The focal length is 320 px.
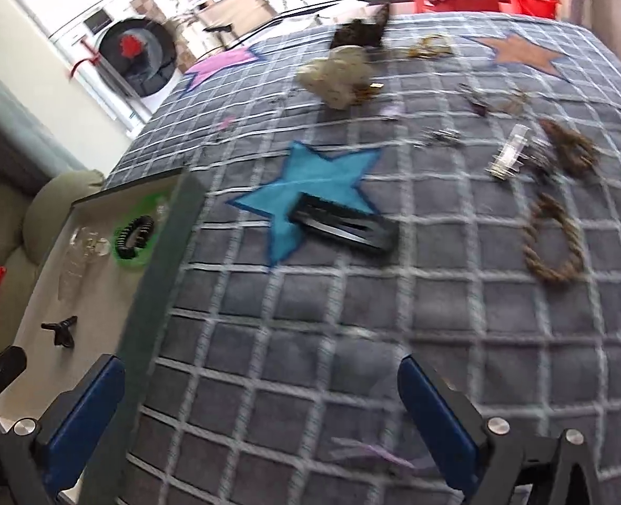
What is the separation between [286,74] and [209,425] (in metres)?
0.40

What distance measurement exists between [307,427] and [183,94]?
52.5cm

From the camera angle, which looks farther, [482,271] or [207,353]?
[207,353]

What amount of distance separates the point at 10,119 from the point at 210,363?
3.280 feet

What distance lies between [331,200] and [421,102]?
0.466ft

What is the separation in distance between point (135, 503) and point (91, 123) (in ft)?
4.11

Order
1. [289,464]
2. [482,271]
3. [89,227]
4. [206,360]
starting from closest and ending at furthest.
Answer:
1. [289,464]
2. [482,271]
3. [206,360]
4. [89,227]

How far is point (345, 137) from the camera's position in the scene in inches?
10.80

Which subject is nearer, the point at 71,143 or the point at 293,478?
the point at 293,478

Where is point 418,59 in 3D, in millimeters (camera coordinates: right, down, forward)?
(135, -223, 316)

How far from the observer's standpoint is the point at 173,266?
24.2cm

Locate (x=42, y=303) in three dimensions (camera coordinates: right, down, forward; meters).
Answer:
(-0.310, 0.058, 0.280)

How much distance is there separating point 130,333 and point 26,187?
1.08 meters

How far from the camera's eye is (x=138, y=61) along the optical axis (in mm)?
1362

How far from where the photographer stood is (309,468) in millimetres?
145

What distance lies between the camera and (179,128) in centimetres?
39.8

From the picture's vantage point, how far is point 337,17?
1.42 meters

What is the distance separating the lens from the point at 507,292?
0.16 meters

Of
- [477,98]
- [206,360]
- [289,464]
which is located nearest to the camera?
[289,464]

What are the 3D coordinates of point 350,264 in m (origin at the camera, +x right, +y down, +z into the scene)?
(0.026, 0.007, 0.206)

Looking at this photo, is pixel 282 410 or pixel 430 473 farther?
pixel 282 410

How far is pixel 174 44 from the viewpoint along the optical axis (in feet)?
4.82

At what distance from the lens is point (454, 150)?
230 mm
